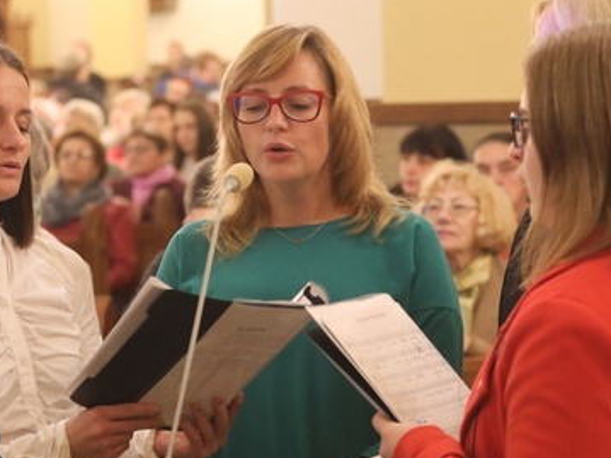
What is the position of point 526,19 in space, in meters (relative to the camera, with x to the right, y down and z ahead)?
(0.91, -0.86, 6.80)

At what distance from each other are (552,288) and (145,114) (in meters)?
9.25

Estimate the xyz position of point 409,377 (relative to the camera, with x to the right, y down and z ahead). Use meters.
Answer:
(0.15, 0.21, 2.31)

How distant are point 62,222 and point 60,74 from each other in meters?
8.03

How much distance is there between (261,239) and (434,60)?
425cm

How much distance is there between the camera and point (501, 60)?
6925 mm

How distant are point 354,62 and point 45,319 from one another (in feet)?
14.8

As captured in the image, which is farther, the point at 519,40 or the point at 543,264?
the point at 519,40

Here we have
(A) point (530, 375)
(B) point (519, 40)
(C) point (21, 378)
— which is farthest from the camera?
(B) point (519, 40)

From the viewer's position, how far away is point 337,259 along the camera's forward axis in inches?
109

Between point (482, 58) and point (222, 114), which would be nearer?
point (222, 114)

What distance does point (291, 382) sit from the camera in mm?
2736

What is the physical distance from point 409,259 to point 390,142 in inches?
169

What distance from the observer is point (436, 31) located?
22.8 feet

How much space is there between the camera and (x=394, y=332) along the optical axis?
7.59 ft

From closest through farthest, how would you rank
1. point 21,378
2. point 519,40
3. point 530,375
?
1. point 530,375
2. point 21,378
3. point 519,40

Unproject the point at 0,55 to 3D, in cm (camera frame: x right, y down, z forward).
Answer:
(-50, -29, 272)

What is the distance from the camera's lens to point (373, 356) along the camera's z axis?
7.43ft

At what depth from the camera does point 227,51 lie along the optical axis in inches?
893

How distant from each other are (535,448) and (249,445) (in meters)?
0.87

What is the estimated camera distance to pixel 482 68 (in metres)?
6.95

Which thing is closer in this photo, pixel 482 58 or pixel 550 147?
pixel 550 147

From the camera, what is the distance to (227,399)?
2.57 m
